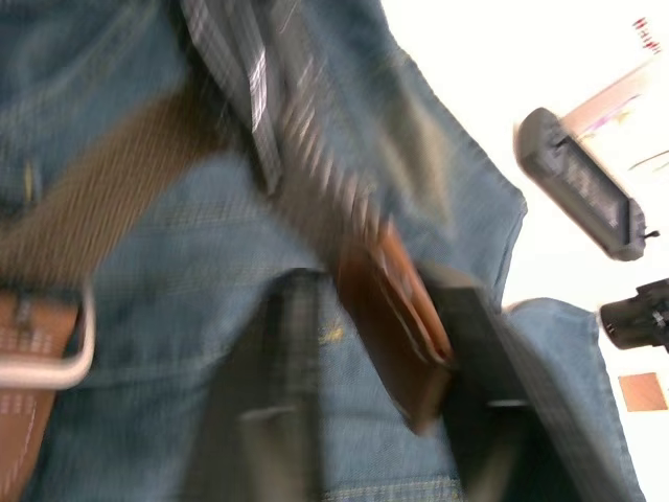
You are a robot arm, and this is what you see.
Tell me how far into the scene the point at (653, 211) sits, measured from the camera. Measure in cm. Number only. 52.3
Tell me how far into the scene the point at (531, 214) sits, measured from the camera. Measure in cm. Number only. 41.7
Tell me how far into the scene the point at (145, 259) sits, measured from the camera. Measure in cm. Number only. 17.7
